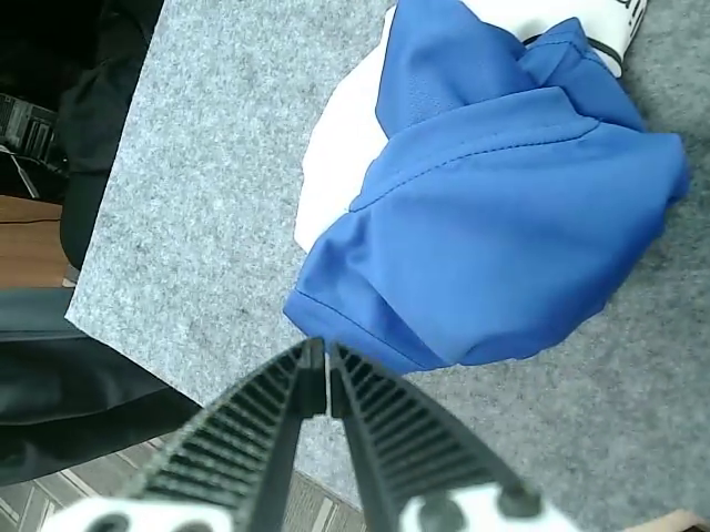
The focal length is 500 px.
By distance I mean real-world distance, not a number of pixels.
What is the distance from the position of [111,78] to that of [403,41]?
0.68 m

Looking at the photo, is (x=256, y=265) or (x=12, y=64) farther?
(x=12, y=64)

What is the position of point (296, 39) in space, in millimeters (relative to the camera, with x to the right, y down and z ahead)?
(-37, -152, 335)

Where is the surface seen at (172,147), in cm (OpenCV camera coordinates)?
(-13.4, -8.9, 37.4)

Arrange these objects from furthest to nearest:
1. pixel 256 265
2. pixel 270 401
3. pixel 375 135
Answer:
1. pixel 256 265
2. pixel 375 135
3. pixel 270 401

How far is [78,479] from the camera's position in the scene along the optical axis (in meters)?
1.29

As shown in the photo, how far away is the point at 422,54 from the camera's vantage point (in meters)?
0.20

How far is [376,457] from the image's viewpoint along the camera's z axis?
91mm

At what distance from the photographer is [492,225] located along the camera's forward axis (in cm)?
17.9

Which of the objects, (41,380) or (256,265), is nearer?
(256,265)

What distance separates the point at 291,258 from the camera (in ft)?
1.09

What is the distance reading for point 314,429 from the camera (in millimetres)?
323

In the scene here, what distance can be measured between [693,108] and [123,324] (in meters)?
0.39

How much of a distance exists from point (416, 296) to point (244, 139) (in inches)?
7.99

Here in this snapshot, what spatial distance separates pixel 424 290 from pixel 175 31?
0.989 feet

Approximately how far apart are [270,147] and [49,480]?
1402 mm

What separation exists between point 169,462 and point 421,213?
0.14 m

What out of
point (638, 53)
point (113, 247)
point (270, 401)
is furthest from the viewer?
point (113, 247)

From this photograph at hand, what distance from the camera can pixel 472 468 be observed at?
0.09 metres

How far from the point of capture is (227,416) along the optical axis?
10.1 cm

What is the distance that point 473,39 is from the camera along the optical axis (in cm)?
19.8

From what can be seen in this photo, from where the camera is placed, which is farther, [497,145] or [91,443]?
[91,443]

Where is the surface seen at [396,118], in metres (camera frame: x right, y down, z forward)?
(0.018, -0.062, 0.208)
